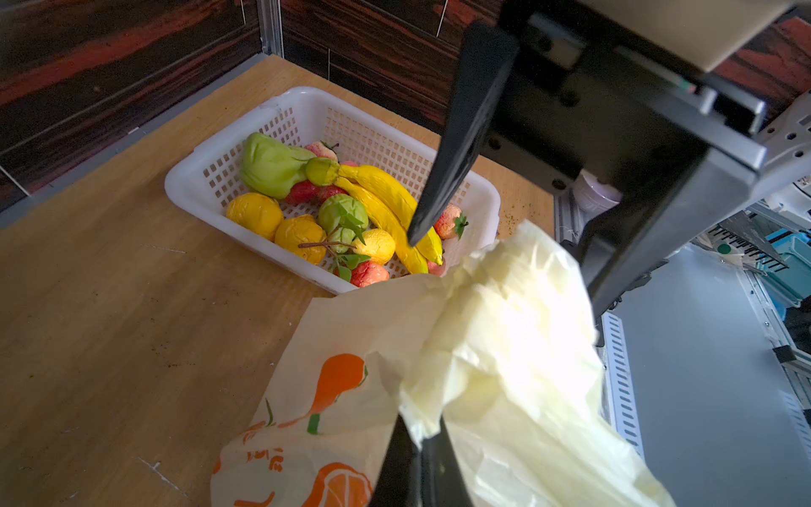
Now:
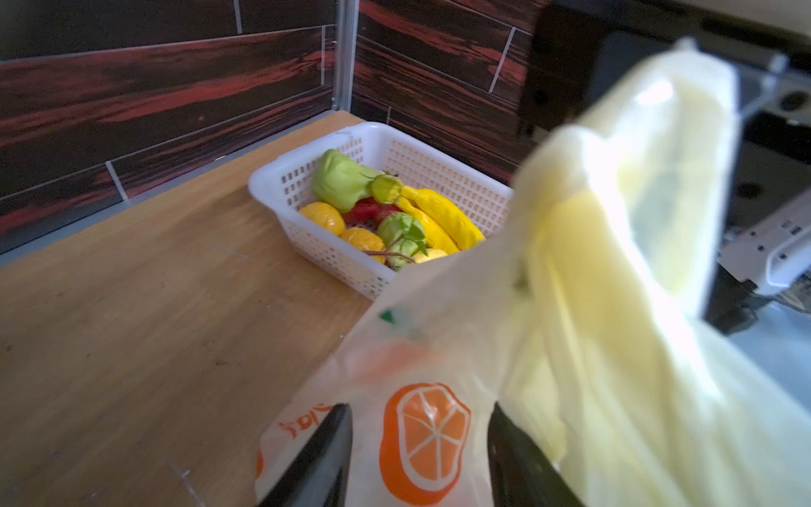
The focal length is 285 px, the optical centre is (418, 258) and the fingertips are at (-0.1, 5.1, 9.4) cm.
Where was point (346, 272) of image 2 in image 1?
[288, 265]
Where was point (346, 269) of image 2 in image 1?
[285, 263]
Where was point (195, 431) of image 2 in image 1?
[158, 429]
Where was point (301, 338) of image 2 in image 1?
[251, 330]
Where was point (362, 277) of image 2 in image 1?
[302, 271]
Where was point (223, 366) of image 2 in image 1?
[176, 368]
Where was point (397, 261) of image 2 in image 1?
[338, 249]
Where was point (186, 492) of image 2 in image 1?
[159, 480]
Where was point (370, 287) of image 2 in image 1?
[312, 278]
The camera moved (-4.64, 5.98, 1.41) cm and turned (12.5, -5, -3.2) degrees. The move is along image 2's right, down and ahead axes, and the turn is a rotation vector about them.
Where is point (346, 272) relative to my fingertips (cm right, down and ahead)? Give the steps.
Same point in image 1: (288, 265)
Lens distortion: small
Without the rotation = (288, 265) rotated by (-12.5, 5, 3.2) degrees = (312, 321)
Parallax in y = 321 - 272 = 49 px
Pixels from centre = 321 - 258 = 63 px
Depth = (focal length * move down - pixels from centre * move ahead) / parallax = (285 * 5.98 - 63 * 1.41) / 49 = (1704.3 - 88.83) / 49 = 1615.47 / 49 = 33.0 cm
Right of the camera = (x - centre x) * depth / focal length = (346 - 418) * 33.0 / 285 = -8.3 cm
Down from the camera = (y - centre y) * depth / focal length = (272 - 258) * 33.0 / 285 = 1.6 cm
From the fingertips = (right, down, depth) - fingertips = (-8.3, 1.6, 33.0) - (-0.1, 5.1, 9.4) = (-8.2, -3.5, 23.6) cm
Between the fingers? no
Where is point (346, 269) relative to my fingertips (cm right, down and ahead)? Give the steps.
Same point in image 1: (285, 263)
Lens distortion: small
Without the rotation = (285, 263) rotated by (-12.5, 5, 3.2) degrees = (310, 318)
Parallax in y = 318 - 269 = 49 px
Pixels from centre = 318 - 258 = 60 px
Depth = (focal length * move down - pixels from centre * move ahead) / parallax = (285 * 5.98 - 60 * 1.41) / 49 = (1704.3 - 84.6) / 49 = 1619.7 / 49 = 33.1 cm
Right of the camera = (x - centre x) * depth / focal length = (346 - 418) * 33.1 / 285 = -8.4 cm
Down from the camera = (y - centre y) * depth / focal length = (269 - 258) * 33.1 / 285 = 1.3 cm
From the fingertips = (right, down, depth) - fingertips = (-8.4, 1.3, 33.1) - (-0.1, 5.1, 9.4) = (-8.3, -3.8, 23.7) cm
Between the fingers? no
